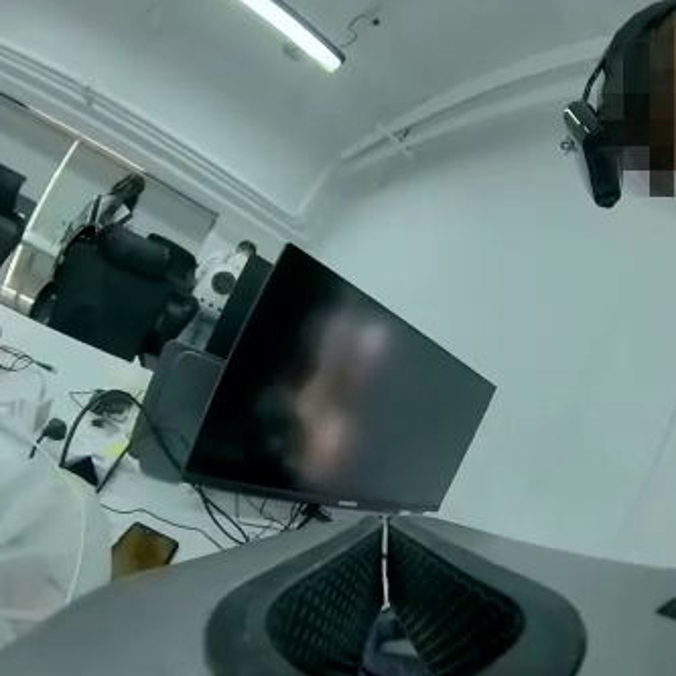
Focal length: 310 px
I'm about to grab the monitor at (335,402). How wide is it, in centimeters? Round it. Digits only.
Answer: 36
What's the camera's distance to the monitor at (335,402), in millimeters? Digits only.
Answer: 490
